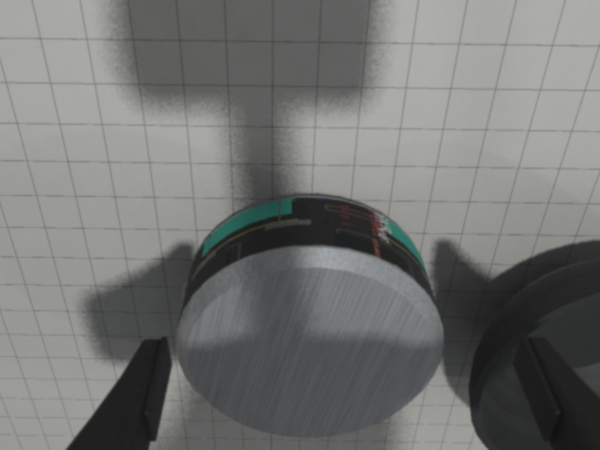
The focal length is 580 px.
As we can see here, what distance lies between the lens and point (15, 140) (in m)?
0.176

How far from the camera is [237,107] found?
0.563ft

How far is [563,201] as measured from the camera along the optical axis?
0.193 meters

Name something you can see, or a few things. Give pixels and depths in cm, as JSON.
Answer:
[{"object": "can", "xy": [308, 319], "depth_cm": 17.3}]

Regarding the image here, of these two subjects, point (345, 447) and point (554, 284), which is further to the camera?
point (345, 447)

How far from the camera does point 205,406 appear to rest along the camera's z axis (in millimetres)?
250

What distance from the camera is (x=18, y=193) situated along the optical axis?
18.7 cm

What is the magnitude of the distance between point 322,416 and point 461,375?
0.071 metres

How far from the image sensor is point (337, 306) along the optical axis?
17.0 cm

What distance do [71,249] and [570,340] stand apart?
18.6 centimetres

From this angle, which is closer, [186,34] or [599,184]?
[186,34]

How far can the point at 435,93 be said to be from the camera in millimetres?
171

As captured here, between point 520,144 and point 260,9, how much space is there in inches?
3.47

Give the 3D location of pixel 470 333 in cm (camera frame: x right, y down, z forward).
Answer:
(6.5, 4.1, 22.7)

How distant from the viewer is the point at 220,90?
0.169 m

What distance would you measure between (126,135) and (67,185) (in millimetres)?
28

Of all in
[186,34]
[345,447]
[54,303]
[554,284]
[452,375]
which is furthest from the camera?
[345,447]

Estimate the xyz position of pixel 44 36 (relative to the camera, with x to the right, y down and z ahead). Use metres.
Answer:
(-0.070, -0.052, 0.159)
